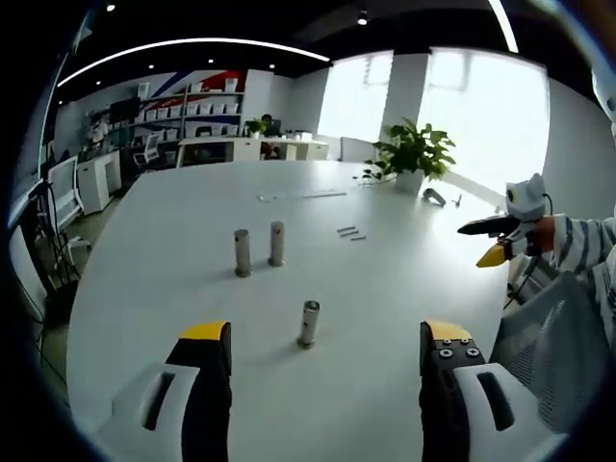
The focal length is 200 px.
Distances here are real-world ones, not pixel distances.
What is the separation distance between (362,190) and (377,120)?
9.012ft

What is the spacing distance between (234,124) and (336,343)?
5.095m

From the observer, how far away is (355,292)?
276 millimetres

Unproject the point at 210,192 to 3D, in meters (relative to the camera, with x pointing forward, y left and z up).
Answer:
(0.516, 0.325, 0.122)

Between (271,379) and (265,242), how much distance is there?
238 millimetres

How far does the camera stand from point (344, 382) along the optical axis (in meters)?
0.157

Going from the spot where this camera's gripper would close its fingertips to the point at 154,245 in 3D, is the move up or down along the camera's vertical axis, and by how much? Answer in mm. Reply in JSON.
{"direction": "up", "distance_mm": 39}

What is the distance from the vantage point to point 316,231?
16.24 inches

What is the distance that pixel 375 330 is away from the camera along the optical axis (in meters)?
0.219

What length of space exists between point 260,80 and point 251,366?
18.393 ft

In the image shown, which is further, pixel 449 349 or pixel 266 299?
pixel 266 299

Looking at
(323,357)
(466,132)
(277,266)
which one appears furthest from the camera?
(466,132)

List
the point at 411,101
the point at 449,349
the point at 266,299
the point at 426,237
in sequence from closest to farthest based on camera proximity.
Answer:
the point at 449,349
the point at 266,299
the point at 426,237
the point at 411,101

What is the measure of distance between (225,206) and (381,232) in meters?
0.377

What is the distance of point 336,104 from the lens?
3.411 m

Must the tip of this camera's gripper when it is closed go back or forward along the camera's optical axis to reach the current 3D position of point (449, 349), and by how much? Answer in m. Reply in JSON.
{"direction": "back", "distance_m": 0.044}

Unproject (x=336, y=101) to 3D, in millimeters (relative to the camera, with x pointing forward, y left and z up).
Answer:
(3392, -269, 2633)

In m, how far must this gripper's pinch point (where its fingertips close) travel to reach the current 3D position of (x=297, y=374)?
0.089

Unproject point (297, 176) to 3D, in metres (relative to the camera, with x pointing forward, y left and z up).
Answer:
(0.787, 0.099, 0.234)

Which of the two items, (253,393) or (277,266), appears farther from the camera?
(277,266)

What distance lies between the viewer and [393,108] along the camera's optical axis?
2.397m

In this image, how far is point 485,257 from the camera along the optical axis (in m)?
0.217

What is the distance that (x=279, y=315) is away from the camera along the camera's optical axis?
0.220m

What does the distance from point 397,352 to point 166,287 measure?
0.995 feet

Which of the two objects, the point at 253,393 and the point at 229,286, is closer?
the point at 253,393

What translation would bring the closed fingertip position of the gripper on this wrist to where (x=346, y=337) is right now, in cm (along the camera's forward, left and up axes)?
(9.1, -2.4, -5.6)

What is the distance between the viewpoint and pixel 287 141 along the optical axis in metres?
2.909
